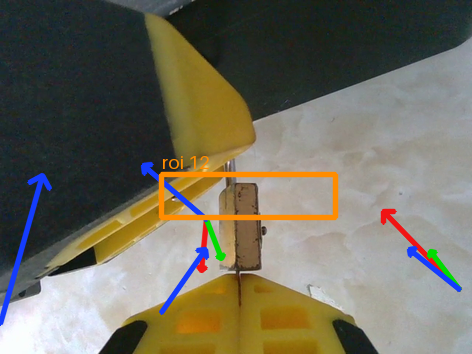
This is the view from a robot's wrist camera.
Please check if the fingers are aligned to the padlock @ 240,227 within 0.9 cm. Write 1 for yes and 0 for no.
0
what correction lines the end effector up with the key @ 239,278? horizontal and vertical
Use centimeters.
0.0 cm right, 1.0 cm up
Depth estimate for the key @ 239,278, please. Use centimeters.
8.5 cm
